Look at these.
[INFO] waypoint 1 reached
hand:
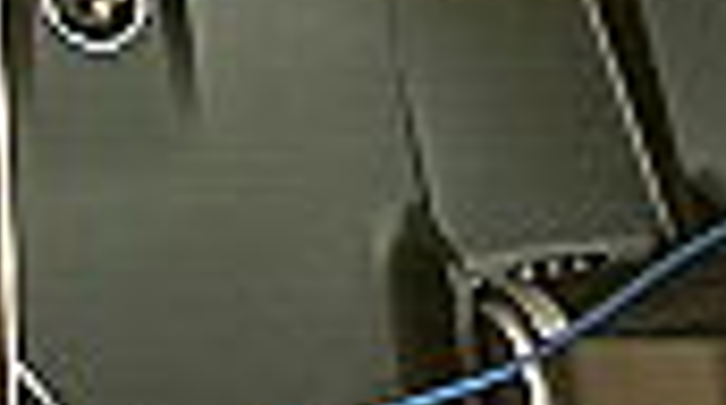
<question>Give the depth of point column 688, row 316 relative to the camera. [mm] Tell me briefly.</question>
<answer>Looks like 347 mm.</answer>
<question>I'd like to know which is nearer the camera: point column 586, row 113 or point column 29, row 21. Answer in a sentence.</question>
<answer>That would be point column 29, row 21.</answer>
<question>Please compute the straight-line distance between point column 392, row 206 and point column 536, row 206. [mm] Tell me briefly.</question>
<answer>Roughly 114 mm in a straight line.</answer>
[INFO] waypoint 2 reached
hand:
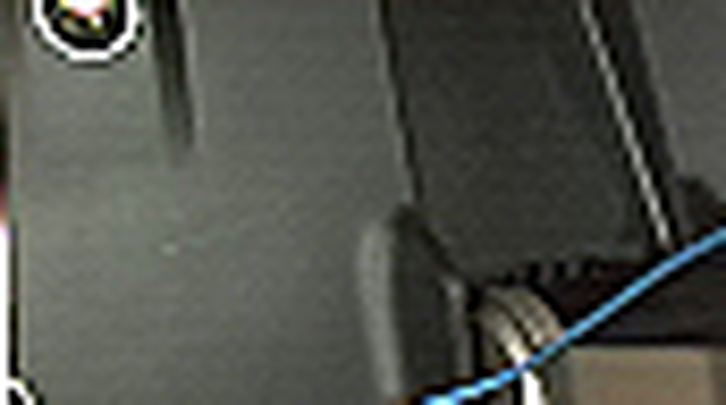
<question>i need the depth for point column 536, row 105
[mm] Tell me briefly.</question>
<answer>Estimated at 515 mm.</answer>
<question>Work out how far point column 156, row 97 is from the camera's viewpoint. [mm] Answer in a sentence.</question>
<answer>It's about 423 mm away.</answer>
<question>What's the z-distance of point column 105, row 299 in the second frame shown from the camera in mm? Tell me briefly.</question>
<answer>About 399 mm.</answer>
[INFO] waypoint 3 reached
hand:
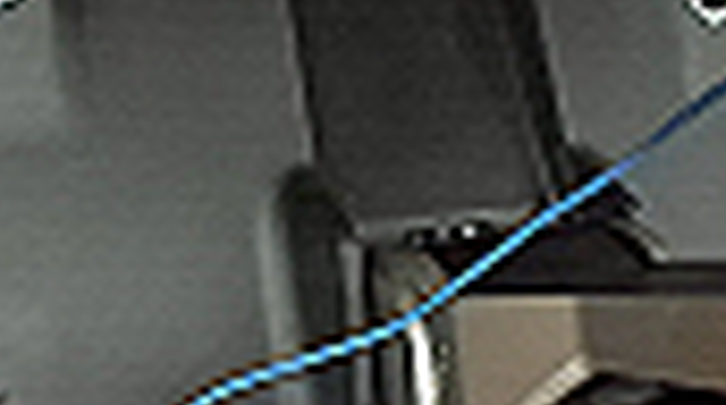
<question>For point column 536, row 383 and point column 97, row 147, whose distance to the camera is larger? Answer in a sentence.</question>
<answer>Point column 97, row 147 is further away.</answer>
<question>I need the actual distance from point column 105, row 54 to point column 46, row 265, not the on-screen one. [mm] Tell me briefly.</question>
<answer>Looks like 122 mm.</answer>
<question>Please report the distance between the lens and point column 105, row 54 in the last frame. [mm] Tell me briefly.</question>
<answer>Roughly 438 mm from the viewpoint.</answer>
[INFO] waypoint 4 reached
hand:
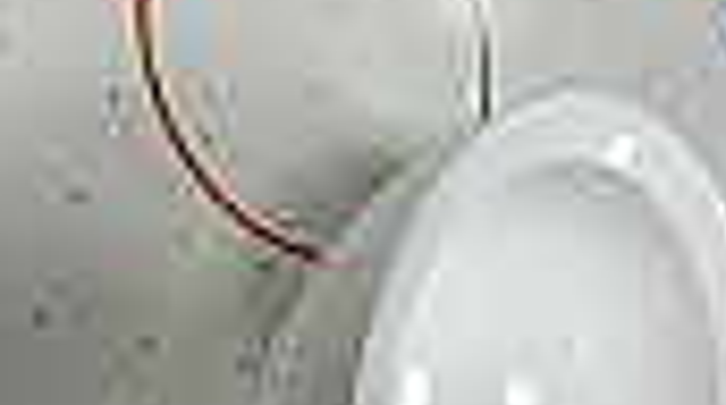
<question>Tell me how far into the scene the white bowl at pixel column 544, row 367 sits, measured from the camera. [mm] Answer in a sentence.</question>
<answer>I'd say 223 mm.</answer>
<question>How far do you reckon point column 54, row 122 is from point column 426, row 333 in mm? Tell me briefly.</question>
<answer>~94 mm</answer>
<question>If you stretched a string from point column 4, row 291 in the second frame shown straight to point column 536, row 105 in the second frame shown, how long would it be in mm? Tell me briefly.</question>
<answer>Straight line: 339 mm.</answer>
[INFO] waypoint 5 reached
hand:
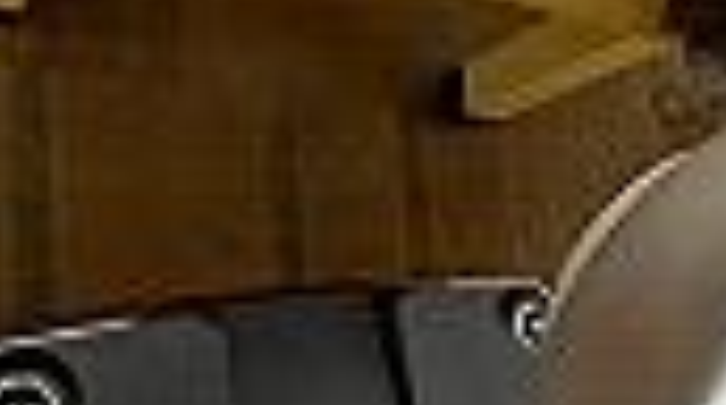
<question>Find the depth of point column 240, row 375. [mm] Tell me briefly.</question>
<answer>740 mm or so.</answer>
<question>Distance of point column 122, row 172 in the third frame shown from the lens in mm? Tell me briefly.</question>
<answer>Depth: 428 mm.</answer>
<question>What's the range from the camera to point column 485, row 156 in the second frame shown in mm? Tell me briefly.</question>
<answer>Around 493 mm.</answer>
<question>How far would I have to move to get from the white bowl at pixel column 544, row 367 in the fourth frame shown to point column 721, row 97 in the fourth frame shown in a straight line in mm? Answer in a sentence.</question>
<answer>I'd say 226 mm.</answer>
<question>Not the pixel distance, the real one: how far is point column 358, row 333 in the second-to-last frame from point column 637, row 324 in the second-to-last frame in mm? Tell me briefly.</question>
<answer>Looks like 123 mm.</answer>
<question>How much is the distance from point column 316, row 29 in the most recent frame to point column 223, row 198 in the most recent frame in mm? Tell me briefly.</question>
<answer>roughly 286 mm</answer>
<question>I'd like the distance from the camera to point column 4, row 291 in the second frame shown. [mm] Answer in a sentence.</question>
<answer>The depth is 387 mm.</answer>
